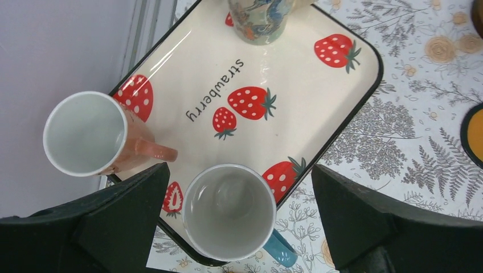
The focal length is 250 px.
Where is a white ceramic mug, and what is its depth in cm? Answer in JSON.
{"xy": [228, 213], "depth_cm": 30.1}
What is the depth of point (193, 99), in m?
0.337
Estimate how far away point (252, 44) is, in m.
0.340
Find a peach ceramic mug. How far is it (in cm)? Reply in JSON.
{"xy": [98, 139], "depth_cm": 29.8}
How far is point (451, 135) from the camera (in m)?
0.315
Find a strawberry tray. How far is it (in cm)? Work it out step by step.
Location: (238, 102)
Edge pixels: (161, 39), (305, 174)
Apparent size = √((305 - 161)² + (174 - 39)²) = 197 px
Actual size ≈ 27.1 cm
Distance = focal length · actual size / apparent size = 250 · 27.1 / 197 = 34.4 cm
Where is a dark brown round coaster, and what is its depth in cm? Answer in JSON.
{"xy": [471, 125], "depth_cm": 31.6}
